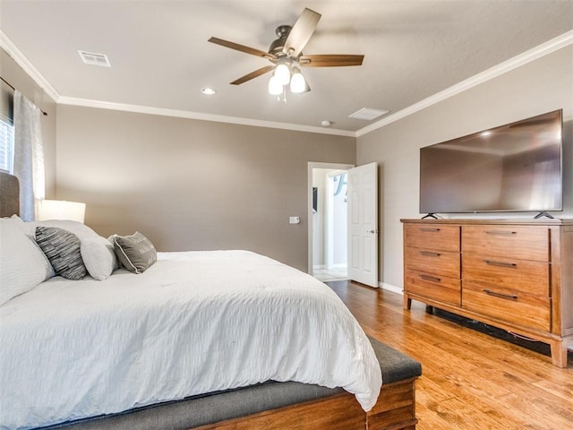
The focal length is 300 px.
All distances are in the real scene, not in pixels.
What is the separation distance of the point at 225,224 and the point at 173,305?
130 inches

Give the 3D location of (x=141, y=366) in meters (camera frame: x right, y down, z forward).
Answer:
(-0.55, 0.58, 1.13)

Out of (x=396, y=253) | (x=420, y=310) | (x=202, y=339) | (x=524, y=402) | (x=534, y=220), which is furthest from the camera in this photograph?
(x=396, y=253)

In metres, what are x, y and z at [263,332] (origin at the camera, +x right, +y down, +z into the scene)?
(-0.10, 0.50, 1.27)

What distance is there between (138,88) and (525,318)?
14.5ft

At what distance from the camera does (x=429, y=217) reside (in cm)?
375

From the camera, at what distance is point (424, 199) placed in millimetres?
3646

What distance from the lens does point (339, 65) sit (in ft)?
7.79

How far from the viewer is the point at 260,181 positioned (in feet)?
15.4

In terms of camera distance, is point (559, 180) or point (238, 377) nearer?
point (238, 377)

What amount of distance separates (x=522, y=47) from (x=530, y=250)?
179 cm

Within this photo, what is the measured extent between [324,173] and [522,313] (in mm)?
4916

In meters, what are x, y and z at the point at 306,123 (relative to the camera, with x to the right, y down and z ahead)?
(0.32, -1.47, 4.77)

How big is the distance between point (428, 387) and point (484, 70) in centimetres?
306

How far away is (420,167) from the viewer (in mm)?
3729

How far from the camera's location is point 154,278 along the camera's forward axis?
1610 mm

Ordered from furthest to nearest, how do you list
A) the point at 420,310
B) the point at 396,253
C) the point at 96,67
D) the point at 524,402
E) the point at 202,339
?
the point at 396,253, the point at 420,310, the point at 96,67, the point at 524,402, the point at 202,339

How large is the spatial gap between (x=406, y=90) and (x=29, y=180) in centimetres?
409

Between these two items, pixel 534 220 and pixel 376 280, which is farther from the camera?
pixel 376 280

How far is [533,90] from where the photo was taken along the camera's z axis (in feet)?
9.07

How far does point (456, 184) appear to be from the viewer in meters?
3.26

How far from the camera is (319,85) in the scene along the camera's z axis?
3.37 m

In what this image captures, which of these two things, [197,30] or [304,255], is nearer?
[197,30]
